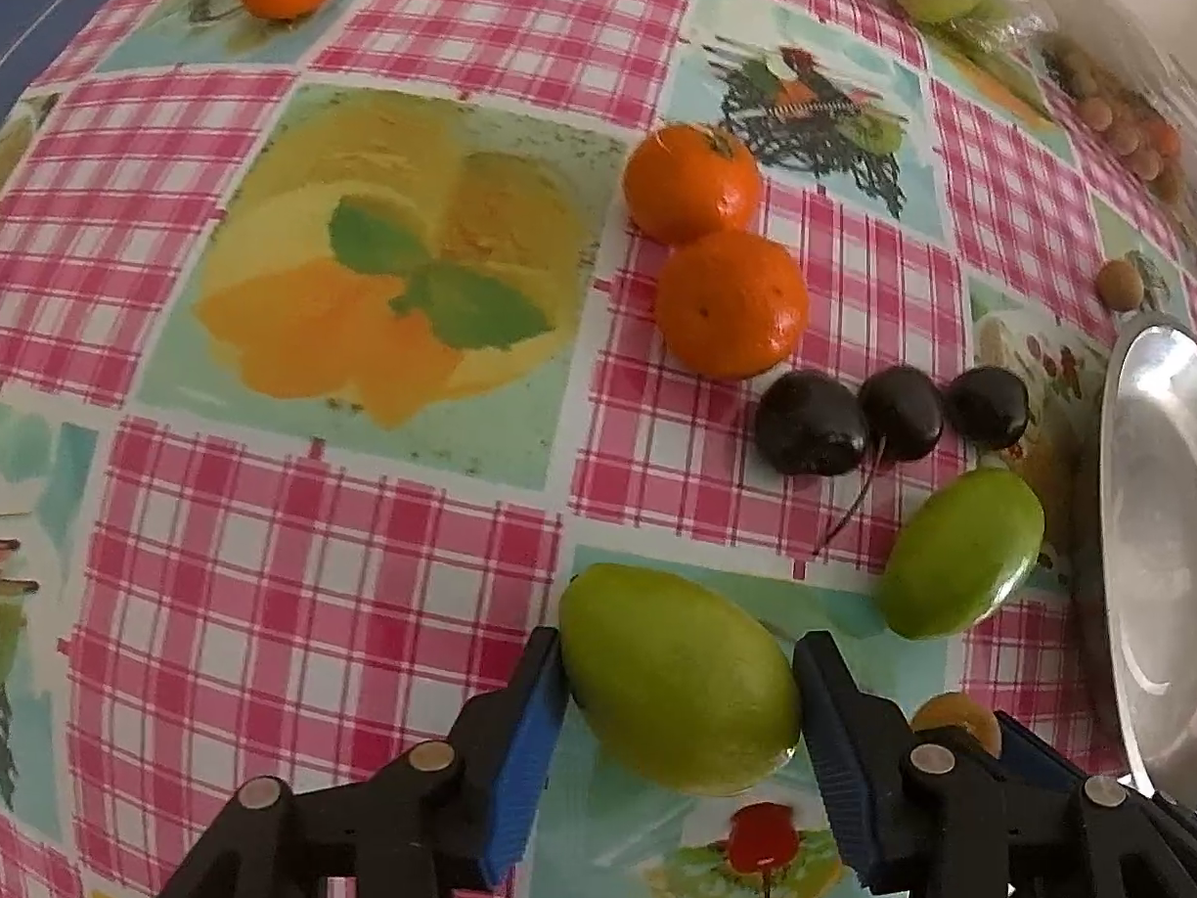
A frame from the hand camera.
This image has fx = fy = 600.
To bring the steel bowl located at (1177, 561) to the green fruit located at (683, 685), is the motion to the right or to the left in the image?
Left

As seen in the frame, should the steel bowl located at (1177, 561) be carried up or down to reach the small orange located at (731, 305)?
Up

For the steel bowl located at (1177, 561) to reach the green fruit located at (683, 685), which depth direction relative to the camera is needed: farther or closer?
Closer

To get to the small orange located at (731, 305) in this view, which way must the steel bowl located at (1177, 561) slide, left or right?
Left

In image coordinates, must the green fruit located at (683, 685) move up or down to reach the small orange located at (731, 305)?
Up

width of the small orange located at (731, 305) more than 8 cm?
No

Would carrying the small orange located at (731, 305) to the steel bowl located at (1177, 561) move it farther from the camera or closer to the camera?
Farther

